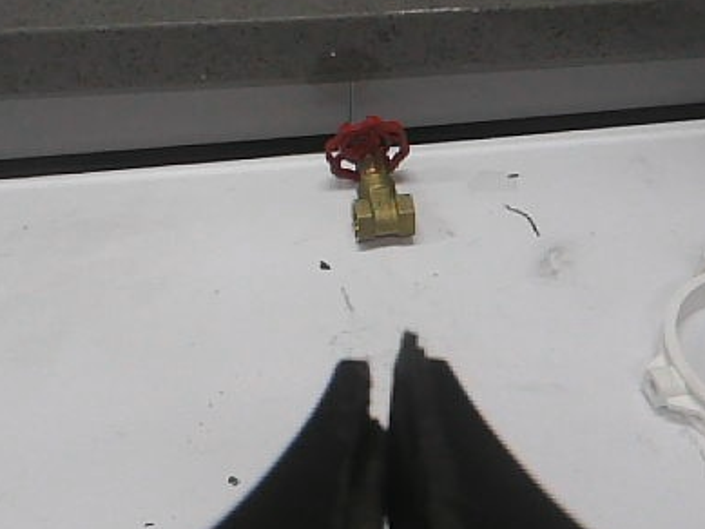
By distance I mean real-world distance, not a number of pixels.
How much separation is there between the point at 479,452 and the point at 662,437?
1.108 ft

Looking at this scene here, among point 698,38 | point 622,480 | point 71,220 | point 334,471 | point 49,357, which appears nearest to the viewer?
point 334,471

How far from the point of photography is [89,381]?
0.431 m

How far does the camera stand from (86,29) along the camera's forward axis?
50.1 centimetres

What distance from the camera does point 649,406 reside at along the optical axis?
1.364 ft

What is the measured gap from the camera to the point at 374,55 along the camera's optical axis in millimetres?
538

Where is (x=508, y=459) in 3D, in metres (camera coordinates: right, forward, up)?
(0.016, 0.094, -0.020)

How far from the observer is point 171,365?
43.8 centimetres

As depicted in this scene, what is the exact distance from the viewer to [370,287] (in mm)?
480

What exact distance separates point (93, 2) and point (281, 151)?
0.469 feet

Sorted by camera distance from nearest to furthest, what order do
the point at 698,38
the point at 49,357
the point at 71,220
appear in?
1. the point at 49,357
2. the point at 71,220
3. the point at 698,38

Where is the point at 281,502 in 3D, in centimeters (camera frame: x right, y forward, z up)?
(-0.7, 8.5, -2.2)

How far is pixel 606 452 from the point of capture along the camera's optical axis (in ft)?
1.299

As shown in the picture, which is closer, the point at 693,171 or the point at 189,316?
the point at 189,316

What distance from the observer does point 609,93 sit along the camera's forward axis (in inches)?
23.40

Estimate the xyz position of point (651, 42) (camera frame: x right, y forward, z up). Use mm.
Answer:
(192, 557, 142)

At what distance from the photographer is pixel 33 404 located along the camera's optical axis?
41.9 cm

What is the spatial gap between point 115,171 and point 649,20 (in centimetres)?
34.9

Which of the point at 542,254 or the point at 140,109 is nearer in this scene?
the point at 542,254

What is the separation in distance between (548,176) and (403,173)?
92mm

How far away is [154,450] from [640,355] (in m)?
0.236

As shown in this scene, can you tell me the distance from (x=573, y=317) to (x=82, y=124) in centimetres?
31.5

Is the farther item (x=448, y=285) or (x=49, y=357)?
(x=448, y=285)
